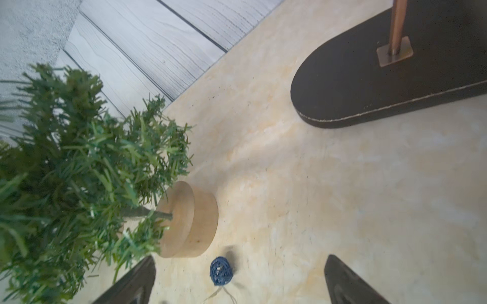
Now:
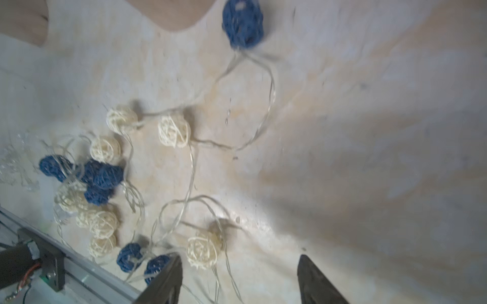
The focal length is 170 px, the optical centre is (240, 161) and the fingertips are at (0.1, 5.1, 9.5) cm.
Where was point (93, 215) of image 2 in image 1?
out of view
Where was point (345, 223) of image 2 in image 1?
out of view
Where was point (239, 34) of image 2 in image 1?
[219, 283]
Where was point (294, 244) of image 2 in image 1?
out of view
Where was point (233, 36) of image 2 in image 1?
[215, 281]
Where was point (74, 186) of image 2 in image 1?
out of view
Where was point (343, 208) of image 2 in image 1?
out of view
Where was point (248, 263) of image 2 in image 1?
out of view
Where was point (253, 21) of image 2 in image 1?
[225, 276]
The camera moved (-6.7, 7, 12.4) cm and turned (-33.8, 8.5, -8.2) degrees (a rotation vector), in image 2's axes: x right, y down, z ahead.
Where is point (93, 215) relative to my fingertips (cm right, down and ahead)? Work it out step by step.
In image 1: out of view, so can't triangulate
Estimated depth ≈ 22.2 cm
Right of the camera ≈ -19.2 cm
Down from the camera ≈ 6.5 cm
From the fingertips = (right, down, depth) - fingertips = (-19.2, 6.5, 22.2) - (0.1, 5.1, 9.5) = (-19.3, 1.4, 12.7) cm
Between the fingers? no
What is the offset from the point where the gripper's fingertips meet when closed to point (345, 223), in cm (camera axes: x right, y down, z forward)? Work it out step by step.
In image 1: out of view, so can't triangulate
Estimated depth ≈ 11.1 cm
Right of the camera ≈ 6.8 cm
Down from the camera ≈ 3.7 cm
From the fingertips = (right, down, depth) - fingertips = (6.8, 3.7, 11.1) - (0.1, 5.1, 9.5) = (6.7, -1.4, 1.6) cm
Between the fingers? no
